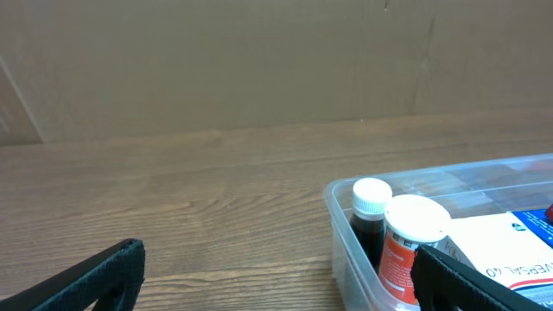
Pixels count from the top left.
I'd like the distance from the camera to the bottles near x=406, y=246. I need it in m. 0.150 metres
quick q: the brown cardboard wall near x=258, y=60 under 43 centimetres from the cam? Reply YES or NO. NO
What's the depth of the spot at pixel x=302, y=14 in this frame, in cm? 51.3 centimetres
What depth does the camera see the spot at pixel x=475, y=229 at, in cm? 27.4 centimetres
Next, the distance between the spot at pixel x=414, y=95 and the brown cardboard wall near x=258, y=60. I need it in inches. 13.8 inches
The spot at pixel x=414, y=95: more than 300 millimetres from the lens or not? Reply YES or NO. YES
